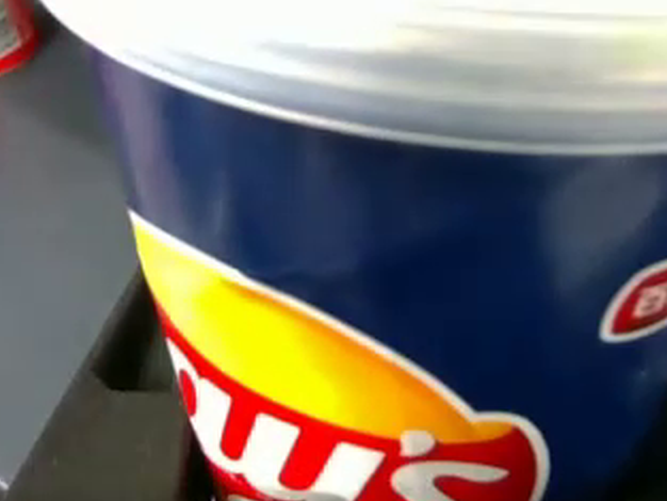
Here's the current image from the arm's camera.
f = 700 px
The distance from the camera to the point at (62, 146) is 34.3 cm.
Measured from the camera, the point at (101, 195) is 32.5 cm away.
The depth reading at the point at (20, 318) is 28.2 cm.
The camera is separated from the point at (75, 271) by 29.8 cm.
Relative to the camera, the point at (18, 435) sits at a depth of 25.2 cm.
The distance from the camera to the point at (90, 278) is 29.7 cm.
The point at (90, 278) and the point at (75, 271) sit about 0.7 cm from each other.
